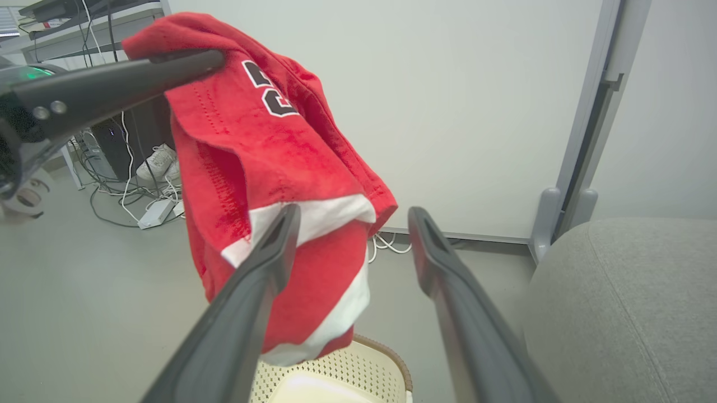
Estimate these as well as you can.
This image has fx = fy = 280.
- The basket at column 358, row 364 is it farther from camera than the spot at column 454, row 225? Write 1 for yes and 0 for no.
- 0
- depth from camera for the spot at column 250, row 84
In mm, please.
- 126 millimetres
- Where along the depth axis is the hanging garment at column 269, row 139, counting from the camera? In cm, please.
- 11.8 centimetres
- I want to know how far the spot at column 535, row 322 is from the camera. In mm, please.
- 431 millimetres
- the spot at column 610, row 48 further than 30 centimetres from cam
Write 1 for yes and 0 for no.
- 1
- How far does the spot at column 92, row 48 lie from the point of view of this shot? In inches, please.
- 35.5 inches
